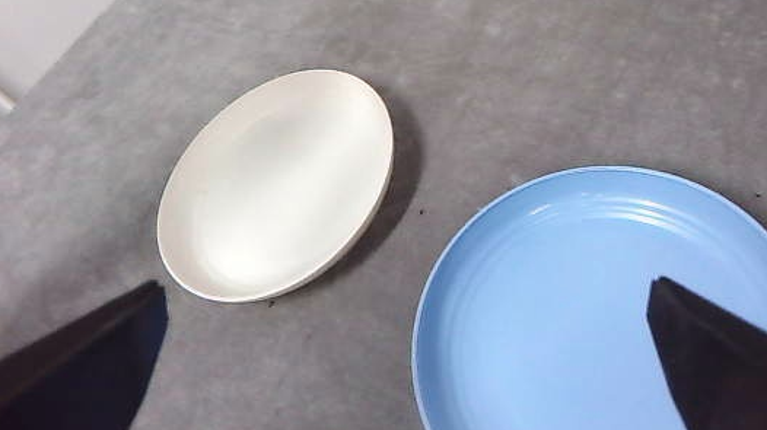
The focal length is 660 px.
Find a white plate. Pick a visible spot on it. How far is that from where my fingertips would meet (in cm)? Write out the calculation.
Where the fingertips would meet: at (412, 300), depth ≈ 12.3 cm
White plate: at (280, 181), depth ≈ 51.3 cm
Ahead = object depth − fingertip depth = 51.3 − 12.3 = 39.0 cm
Right of the fingertips ≈ -10.0 cm
Down from the fingertips ≈ 0.1 cm
Distance = √(ahead² + right² + down²) = √(39.0² + (-10.0)² + 0.1²) = 40.3 cm
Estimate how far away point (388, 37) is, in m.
0.57
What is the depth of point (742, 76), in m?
0.41
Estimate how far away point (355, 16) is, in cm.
60.2
